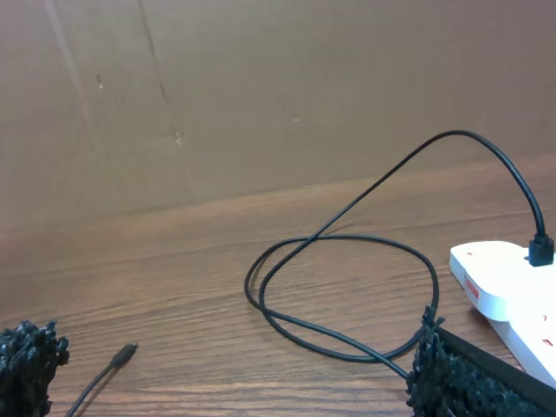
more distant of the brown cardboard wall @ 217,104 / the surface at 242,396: The brown cardboard wall @ 217,104
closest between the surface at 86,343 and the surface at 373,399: The surface at 373,399
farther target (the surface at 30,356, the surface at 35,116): The surface at 35,116
